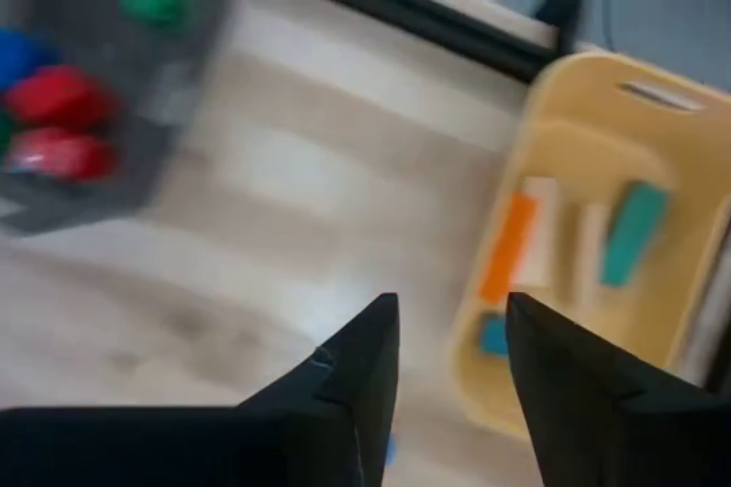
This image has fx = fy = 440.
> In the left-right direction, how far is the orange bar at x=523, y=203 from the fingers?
right 2.3 inches
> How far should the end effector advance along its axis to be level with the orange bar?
7.6 inches
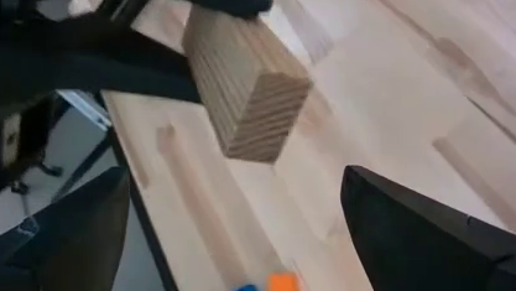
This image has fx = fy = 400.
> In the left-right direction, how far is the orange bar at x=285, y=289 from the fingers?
right 2.4 inches
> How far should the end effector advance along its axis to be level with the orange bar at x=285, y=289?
8.0 inches
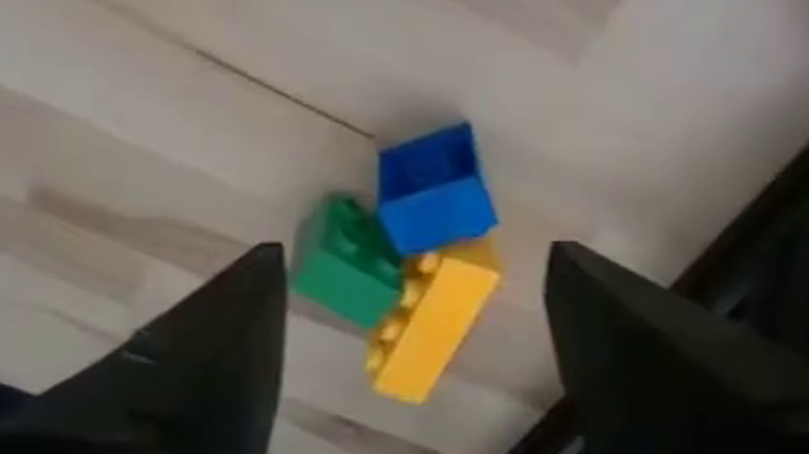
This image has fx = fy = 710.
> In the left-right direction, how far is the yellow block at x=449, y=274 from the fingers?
right 0.6 inches
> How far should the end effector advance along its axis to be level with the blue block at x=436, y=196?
3.6 inches
